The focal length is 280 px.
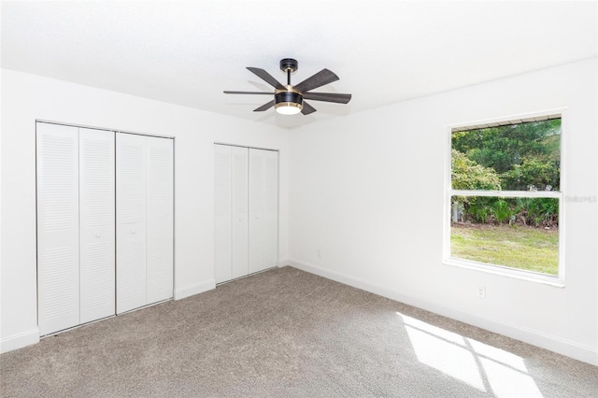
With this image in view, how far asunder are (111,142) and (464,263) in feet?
13.3

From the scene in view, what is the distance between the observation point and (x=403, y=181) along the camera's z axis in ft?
11.4

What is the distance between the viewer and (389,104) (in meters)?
3.54

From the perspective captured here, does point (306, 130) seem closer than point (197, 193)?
No

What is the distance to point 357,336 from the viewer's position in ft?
8.86

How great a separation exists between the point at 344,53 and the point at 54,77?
2690mm

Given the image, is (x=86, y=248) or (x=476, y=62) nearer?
(x=476, y=62)

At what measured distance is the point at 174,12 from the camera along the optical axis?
1.70 metres

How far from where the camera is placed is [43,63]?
237cm

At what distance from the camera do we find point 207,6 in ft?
5.38

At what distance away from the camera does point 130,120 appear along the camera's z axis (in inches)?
125

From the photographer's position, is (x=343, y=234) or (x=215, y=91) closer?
(x=215, y=91)

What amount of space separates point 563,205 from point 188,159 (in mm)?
3962

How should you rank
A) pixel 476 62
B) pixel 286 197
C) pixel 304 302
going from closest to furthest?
pixel 476 62, pixel 304 302, pixel 286 197

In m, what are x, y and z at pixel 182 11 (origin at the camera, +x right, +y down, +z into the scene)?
(-0.70, -1.12, 1.69)

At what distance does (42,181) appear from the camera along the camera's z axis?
2650 millimetres

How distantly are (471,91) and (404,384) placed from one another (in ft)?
9.19

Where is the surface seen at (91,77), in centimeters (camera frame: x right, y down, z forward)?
(-196, -115, 266)

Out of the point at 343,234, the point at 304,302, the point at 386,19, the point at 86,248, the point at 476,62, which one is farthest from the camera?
the point at 343,234

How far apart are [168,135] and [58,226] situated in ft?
4.83

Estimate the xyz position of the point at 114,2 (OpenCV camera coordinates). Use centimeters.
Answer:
(-105, -112, 161)

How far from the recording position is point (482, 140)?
298 centimetres

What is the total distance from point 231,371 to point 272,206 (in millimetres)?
2875
